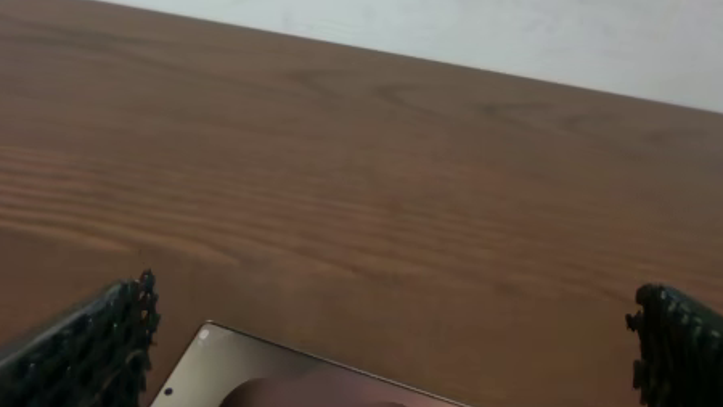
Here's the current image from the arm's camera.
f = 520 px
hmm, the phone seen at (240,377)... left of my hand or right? It's left for the phone seen at (240,377).
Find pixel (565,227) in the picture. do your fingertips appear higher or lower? In the picture, the fingertips appear lower than pixel (565,227).
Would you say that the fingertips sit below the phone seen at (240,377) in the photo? No.
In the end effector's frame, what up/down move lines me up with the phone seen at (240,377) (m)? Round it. The gripper should go 0.14 meters down.
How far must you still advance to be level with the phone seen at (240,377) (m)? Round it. 0.09 meters ahead.
